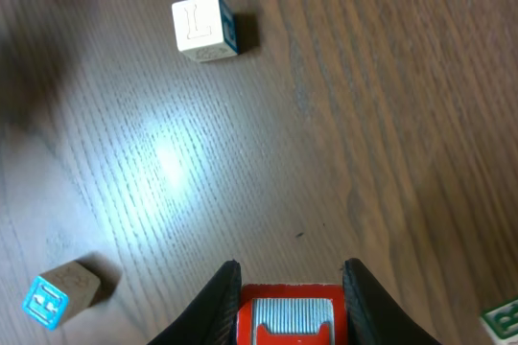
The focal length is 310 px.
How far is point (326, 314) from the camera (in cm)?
7.7
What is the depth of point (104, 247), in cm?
24.2
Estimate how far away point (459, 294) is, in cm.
20.4
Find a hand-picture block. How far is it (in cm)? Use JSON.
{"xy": [63, 287], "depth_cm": 21.8}
